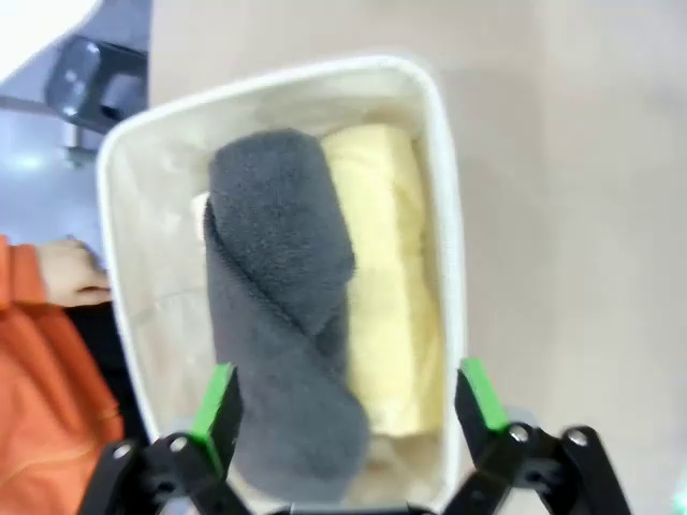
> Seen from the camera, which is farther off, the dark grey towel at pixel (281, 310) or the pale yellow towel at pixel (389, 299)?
The pale yellow towel.
